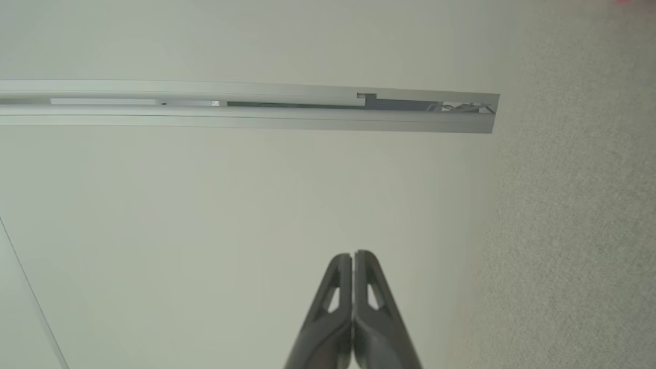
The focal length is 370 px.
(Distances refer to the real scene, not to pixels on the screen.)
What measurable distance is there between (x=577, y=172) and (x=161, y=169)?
69.6 cm

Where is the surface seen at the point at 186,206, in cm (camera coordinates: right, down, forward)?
(-28.2, 4.6, 75.5)

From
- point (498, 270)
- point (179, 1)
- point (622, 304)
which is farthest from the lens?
point (179, 1)

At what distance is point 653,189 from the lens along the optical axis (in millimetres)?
164

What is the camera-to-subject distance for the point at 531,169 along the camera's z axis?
29.7 cm

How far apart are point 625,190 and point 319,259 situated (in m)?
0.63

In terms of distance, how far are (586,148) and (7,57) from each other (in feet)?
2.87

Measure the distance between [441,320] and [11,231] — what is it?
3.118ft

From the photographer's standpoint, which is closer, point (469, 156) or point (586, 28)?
point (586, 28)

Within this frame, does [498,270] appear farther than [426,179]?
No

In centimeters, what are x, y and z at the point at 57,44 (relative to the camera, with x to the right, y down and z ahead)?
(-45.7, -23.5, 67.3)

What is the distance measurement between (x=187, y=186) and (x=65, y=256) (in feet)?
1.11

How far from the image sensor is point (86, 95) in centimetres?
69.5

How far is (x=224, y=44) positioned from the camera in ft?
2.16

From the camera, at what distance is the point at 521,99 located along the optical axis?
1.089ft

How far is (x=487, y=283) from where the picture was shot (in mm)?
365

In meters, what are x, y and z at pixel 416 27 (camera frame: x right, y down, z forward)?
(0.143, -0.252, 0.624)

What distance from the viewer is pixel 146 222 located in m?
0.77

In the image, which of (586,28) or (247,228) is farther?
(247,228)

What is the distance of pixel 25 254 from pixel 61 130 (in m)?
0.32

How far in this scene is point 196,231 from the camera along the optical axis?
2.524ft

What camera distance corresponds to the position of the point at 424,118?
26.43 inches

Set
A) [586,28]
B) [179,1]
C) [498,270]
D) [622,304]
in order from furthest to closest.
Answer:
1. [179,1]
2. [498,270]
3. [586,28]
4. [622,304]
